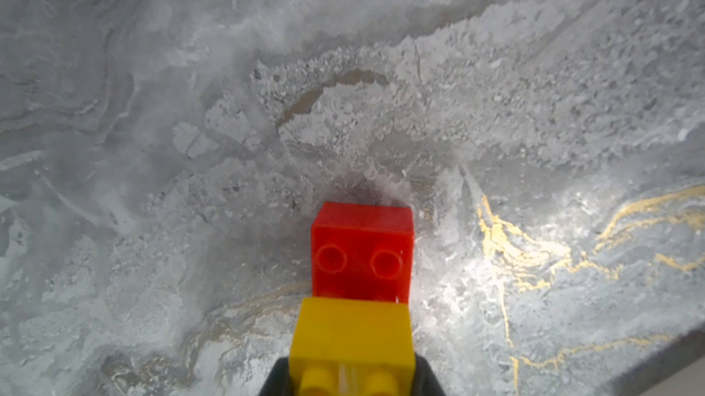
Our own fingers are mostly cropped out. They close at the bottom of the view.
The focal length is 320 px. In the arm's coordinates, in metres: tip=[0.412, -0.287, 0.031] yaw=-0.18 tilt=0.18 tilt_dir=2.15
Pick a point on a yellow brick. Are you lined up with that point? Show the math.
Yellow brick: pixel (353, 357)
Where the gripper would land: (354, 377)
Offset right in the picture: about 0.001 m
Offset up in the picture: about 0.013 m
Picture right, in the arm's axes = (cos(yaw), sin(yaw)) = (cos(-0.18), sin(-0.18)) = (0.984, -0.179)
Picture up, in the arm's axes = (-sin(yaw), cos(yaw)) = (0.179, 0.984)
Move = offset right * picture right + offset up * picture up = 0.001 * (0.984, -0.179) + 0.013 * (0.179, 0.984) = (0.003, 0.013) m
Target = tip + move = (0.412, -0.287) + (0.003, 0.013) = (0.415, -0.274) m
Length of the move = sqrt(0.003^2 + 0.013^2) = 0.013 m
Lined up (within 0.02 m)? 0.013 < 0.02, so yes
